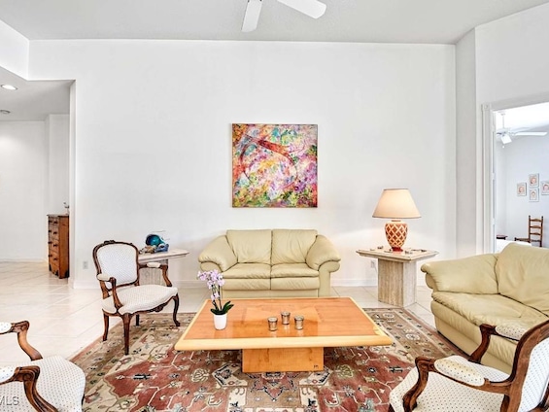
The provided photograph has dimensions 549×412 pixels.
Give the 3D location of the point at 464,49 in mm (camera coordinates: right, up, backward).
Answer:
(2647, 2189, -4446)

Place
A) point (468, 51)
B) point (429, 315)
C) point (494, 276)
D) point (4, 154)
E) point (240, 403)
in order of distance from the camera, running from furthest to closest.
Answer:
point (4, 154)
point (468, 51)
point (429, 315)
point (494, 276)
point (240, 403)

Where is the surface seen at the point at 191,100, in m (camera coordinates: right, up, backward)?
(-1.21, 1.53, -4.49)

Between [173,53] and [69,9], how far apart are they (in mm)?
1292

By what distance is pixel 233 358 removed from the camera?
2.39 meters

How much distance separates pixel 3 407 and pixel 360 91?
4825 mm

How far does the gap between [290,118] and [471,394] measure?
3.86 meters

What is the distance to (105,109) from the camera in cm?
442

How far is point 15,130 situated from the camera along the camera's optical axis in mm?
6380

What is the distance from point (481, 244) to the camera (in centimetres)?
425

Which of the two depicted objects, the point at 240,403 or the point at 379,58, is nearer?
the point at 240,403

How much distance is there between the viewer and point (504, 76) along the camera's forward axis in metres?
4.07

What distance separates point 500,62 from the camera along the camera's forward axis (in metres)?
4.10

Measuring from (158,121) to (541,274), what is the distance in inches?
180

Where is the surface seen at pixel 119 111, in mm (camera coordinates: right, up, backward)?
(-2258, 1372, -4430)

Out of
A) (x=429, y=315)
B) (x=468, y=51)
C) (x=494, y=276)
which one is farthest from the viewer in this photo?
(x=468, y=51)

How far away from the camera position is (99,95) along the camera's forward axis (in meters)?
4.41

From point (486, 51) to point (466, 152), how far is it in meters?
1.31

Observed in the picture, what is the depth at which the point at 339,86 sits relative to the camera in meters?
4.60

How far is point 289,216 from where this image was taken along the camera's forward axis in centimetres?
457

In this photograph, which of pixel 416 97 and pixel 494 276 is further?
pixel 416 97

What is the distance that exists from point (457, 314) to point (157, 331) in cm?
258

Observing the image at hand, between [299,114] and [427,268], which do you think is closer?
[427,268]
